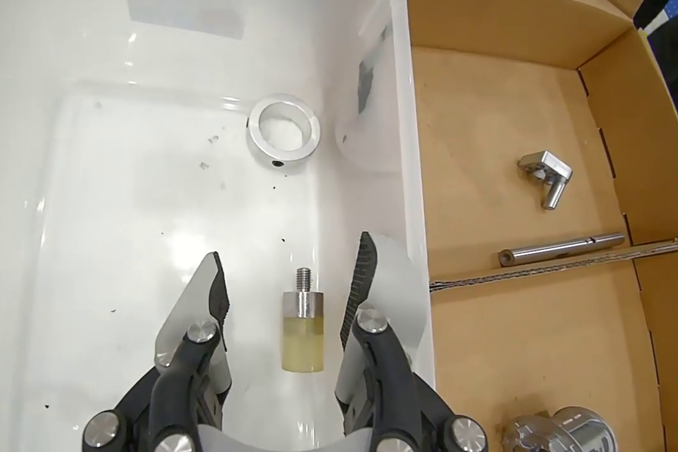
- If crop_x is updated from the threaded stud at 303,331's center x to the small bracket at 547,174's center x, does the crop move toward the left or right?
- Right.
- Dragging both straight at the camera, does the threaded stud at 303,331 reach it after the small bracket at 547,174?
- No.
- Which is horizontally closer to the right edge of the image, the threaded stud at 303,331 or the rod at 561,247?
- The rod.
- Zoomed in at the top of this image and scrolling down, which of the threaded stud at 303,331 or the rod at 561,247 comes into view first?
- The rod.
- Which way should a virtual pan shift the view, right or left, so that the cardboard box at 544,338 drifts toward the edge?
- Left.
